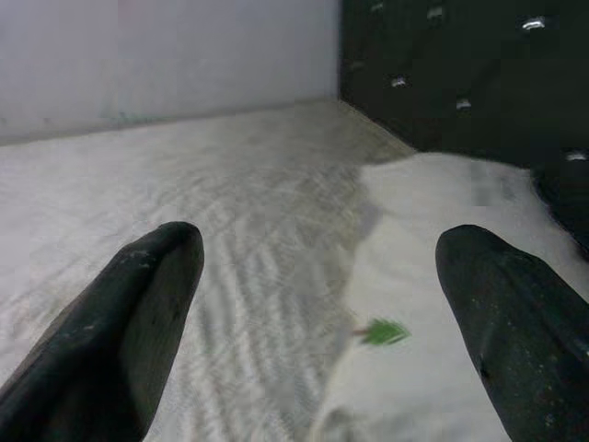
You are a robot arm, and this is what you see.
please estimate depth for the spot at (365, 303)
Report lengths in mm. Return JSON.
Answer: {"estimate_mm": 440}
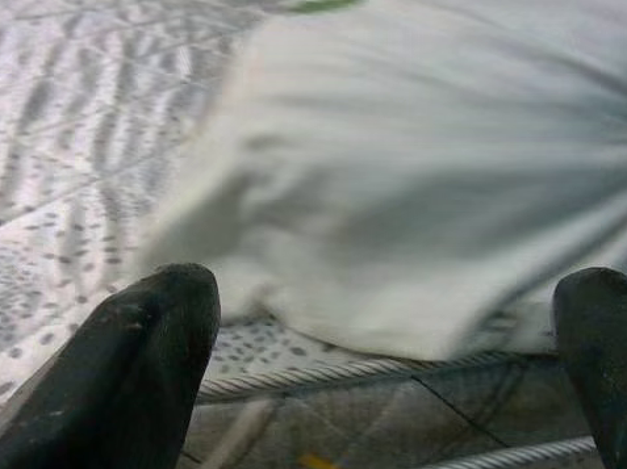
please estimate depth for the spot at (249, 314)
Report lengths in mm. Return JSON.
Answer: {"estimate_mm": 301}
